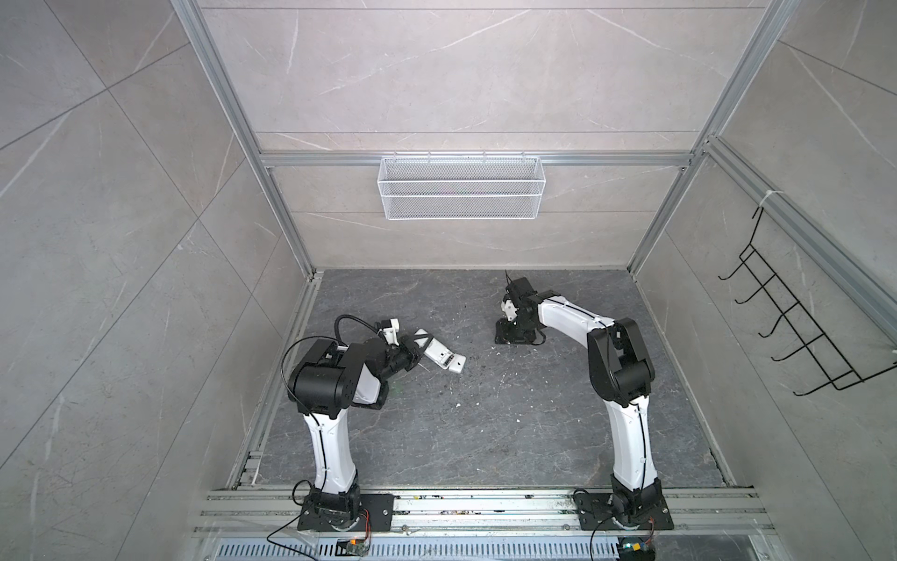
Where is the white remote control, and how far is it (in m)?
(437, 351), 0.941 m
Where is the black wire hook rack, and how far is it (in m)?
(752, 258), 0.781 m
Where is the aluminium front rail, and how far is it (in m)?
(487, 514), 0.764 m
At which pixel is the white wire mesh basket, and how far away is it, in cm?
(429, 185), 97.7 cm
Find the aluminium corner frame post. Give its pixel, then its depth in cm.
(745, 76), 78.0 cm
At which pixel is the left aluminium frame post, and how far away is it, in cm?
(224, 71), 77.7 cm
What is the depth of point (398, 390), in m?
0.94
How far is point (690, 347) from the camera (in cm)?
99.3
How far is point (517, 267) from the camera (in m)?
1.26
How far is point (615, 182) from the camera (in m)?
1.01
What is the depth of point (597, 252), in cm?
122.0
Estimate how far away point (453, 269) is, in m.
1.23
